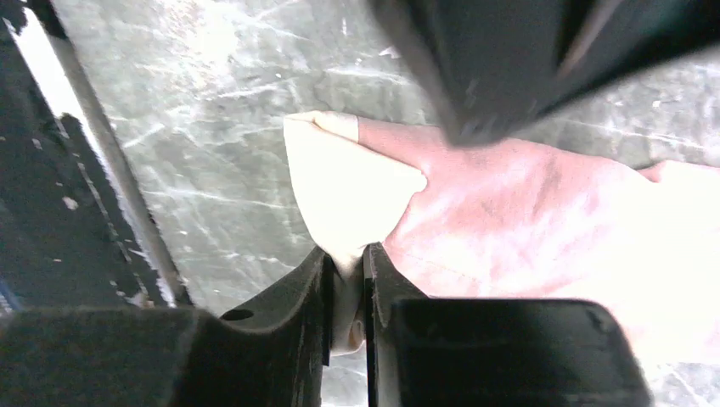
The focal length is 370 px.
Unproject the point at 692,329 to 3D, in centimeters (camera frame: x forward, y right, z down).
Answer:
(17.7, 15.8, 6.2)

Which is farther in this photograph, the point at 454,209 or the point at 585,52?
the point at 454,209

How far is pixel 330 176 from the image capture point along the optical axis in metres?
0.133

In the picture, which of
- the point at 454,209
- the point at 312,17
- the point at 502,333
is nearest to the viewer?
the point at 502,333

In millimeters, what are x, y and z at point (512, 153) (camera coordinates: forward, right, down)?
(144, 57, -19)

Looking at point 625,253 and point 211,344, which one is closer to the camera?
point 211,344

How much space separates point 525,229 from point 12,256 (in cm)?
20.6

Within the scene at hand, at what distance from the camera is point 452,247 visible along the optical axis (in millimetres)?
151

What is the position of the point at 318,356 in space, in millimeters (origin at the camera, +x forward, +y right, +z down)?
(90, -12, 38)

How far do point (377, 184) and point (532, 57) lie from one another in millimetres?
79

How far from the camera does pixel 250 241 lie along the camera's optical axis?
5.97 inches

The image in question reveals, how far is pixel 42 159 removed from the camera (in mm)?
134

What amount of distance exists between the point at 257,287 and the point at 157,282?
0.042 meters

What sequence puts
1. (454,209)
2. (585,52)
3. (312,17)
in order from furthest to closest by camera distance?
(454,209)
(312,17)
(585,52)

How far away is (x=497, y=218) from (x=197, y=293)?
130 mm

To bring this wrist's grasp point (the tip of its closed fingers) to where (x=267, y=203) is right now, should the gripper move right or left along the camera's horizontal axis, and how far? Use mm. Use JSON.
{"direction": "left", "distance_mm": 34}

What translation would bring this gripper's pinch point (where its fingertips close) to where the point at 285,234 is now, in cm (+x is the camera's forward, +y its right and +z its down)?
(0.2, -2.8, -0.5)

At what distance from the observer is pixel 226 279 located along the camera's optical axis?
0.514 ft

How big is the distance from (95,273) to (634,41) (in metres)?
0.188

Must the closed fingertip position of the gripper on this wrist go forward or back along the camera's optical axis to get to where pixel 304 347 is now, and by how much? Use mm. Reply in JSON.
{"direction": "back", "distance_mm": 80}

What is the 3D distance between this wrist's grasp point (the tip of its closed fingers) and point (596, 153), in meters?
0.107

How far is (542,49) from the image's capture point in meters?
0.060

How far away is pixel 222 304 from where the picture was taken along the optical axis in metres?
0.161

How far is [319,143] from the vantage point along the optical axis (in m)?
0.129

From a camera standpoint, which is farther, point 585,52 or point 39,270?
point 39,270

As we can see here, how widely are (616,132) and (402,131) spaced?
0.088m

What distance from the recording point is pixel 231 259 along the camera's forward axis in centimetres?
15.4
